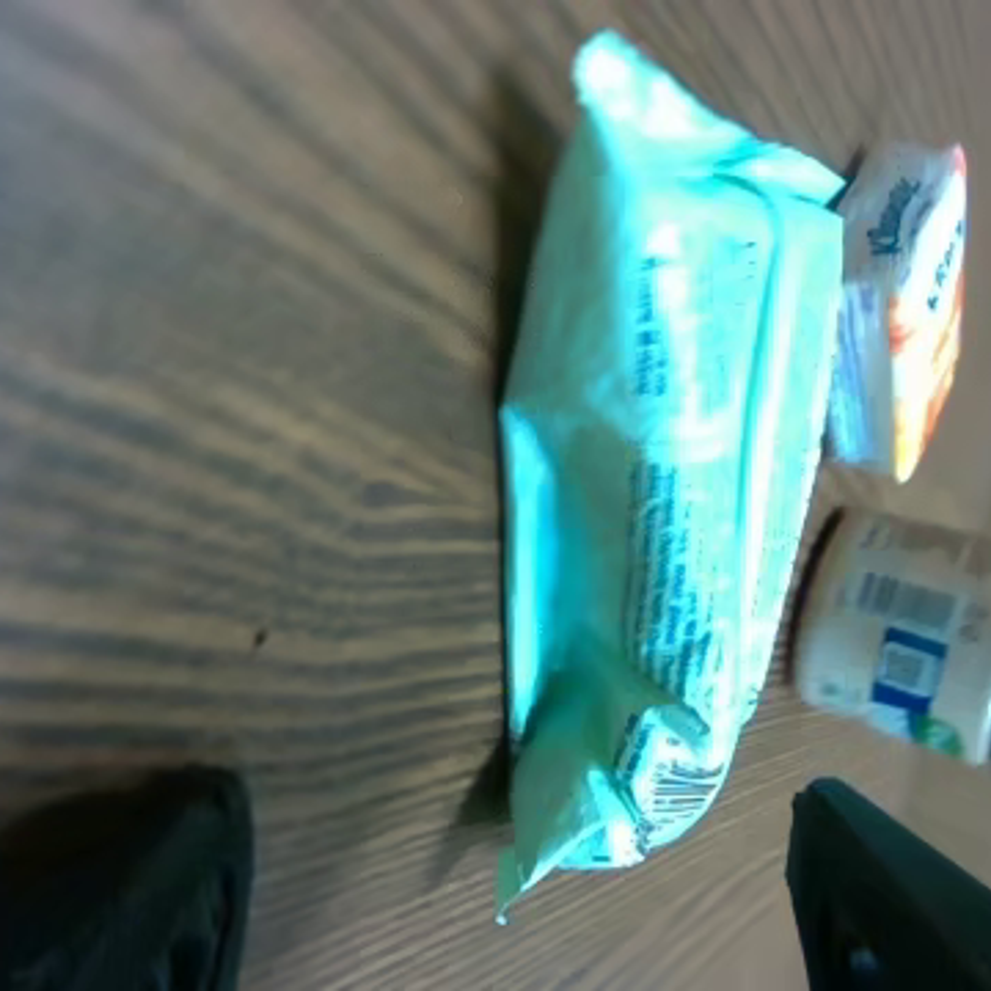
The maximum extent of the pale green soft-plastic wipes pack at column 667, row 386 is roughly 4 inches.
